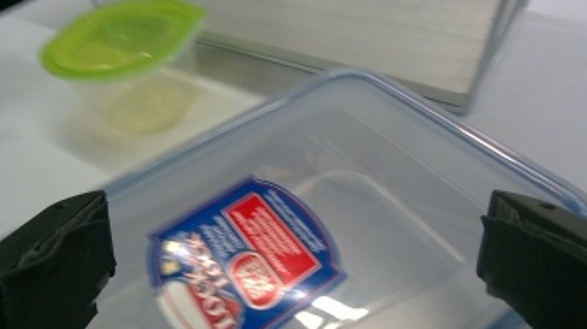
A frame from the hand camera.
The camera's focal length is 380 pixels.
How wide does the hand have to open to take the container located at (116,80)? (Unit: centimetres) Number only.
12
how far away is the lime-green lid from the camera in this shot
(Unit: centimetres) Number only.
26
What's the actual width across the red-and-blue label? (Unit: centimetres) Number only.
5
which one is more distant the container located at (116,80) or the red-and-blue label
container
